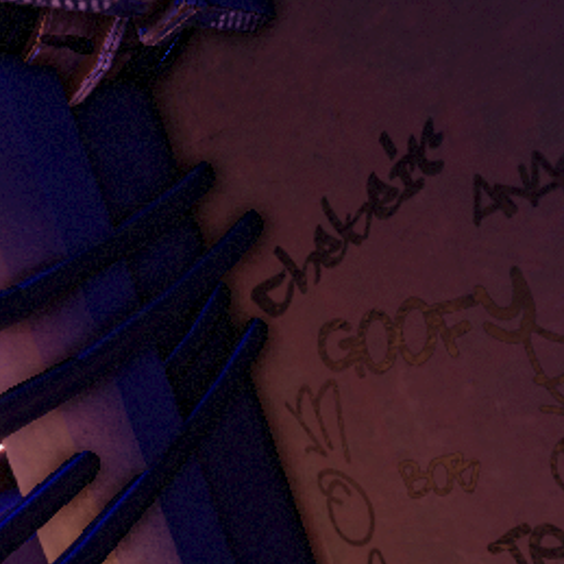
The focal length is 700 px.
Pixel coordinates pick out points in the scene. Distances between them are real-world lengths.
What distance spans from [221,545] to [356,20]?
10.1 feet

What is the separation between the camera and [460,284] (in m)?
4.15

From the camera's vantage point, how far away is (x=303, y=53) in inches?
175

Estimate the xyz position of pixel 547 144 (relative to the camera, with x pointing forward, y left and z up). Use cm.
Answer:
(382, -129, 64)

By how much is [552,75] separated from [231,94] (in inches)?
74.9

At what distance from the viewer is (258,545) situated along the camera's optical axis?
458cm

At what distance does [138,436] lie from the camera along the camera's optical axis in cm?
373

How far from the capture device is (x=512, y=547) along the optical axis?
13.8ft

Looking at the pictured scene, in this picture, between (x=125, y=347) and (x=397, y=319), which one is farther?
(x=397, y=319)

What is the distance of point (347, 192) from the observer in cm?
443

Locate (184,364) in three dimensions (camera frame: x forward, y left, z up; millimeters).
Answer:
(4420, 643, -547)

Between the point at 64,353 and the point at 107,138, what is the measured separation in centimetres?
158

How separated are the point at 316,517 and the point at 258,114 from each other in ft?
9.19

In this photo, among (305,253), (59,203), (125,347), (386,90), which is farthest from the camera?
(305,253)

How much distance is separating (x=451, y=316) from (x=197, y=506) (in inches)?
72.7

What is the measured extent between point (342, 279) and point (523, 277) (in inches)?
42.1

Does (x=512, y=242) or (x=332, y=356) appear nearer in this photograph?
(x=512, y=242)

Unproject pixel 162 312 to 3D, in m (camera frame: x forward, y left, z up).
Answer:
(3.77, 0.66, -0.18)

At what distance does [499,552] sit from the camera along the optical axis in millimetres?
4261

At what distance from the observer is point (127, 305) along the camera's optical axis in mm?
3956

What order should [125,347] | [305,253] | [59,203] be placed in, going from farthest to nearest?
[305,253] > [59,203] > [125,347]

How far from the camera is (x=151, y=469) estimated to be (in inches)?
147

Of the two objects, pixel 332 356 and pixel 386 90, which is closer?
pixel 386 90
